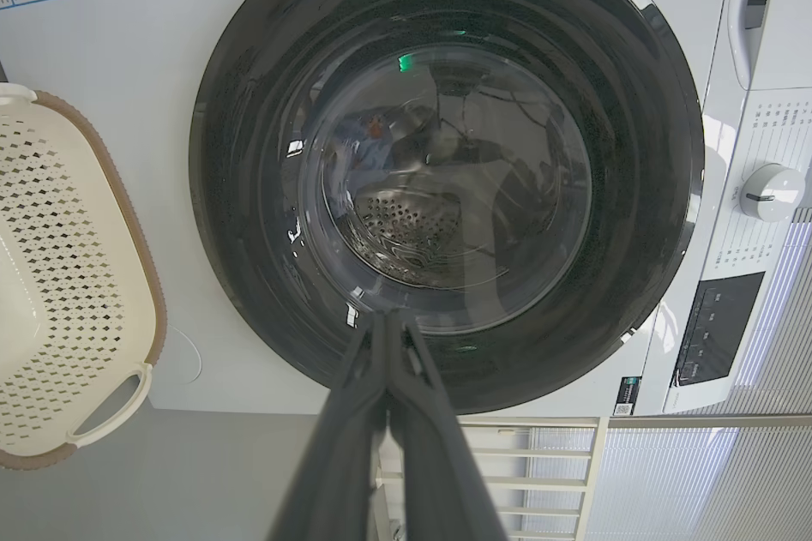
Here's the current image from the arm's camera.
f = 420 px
What should the robot do to move the washing machine @ (431, 132) to where the white knob @ (771, 196) is? Give the distances along the camera's left/right, up/down and forward/back. -> 12.0 inches to the right, 2.6 inches down, 1.6 inches back
Quick check: is the white knob @ (771, 196) less than 3 inches wide? (yes/no) -> yes
